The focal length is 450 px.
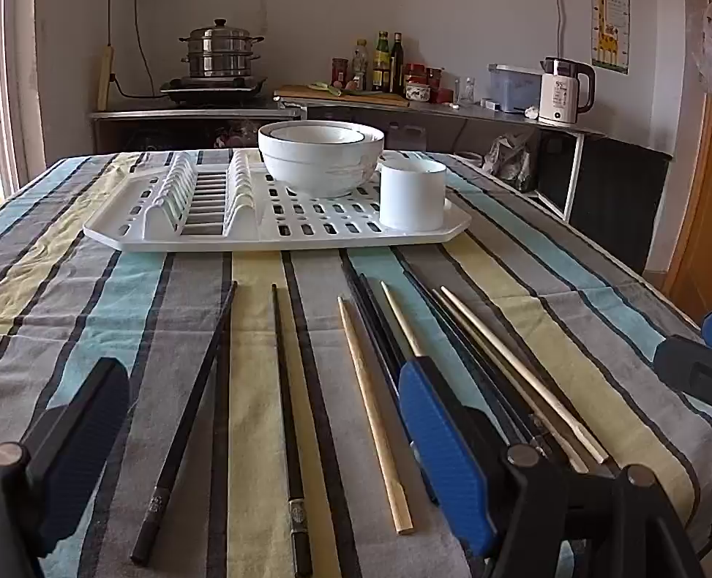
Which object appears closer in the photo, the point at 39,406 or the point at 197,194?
the point at 39,406

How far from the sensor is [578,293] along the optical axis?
385 mm

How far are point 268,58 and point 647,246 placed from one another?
198.8 centimetres

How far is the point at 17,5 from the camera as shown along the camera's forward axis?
32.26 inches

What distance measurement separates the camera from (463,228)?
453 mm

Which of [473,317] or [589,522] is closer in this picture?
[589,522]

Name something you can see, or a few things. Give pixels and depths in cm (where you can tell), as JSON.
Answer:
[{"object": "steamer pot", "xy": [220, 55], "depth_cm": 135.8}, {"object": "kettle", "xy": [564, 96], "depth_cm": 134.3}, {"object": "white drying rack", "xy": [268, 216]}, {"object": "white cup", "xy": [412, 194], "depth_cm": 42.7}]

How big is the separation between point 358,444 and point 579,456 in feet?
0.41

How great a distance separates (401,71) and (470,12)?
1.369 ft

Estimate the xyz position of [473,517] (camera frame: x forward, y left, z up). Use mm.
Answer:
(74, -23, -42)

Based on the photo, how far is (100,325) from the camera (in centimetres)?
27.2

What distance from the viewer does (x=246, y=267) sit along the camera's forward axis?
372mm

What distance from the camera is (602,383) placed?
0.910ft

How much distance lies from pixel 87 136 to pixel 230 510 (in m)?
1.51

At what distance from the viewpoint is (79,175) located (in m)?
0.58

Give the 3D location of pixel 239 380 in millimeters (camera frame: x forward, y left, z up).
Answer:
(250, 65, -53)

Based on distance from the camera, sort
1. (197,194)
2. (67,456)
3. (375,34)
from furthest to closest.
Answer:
(375,34), (197,194), (67,456)

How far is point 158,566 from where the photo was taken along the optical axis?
0.14 meters
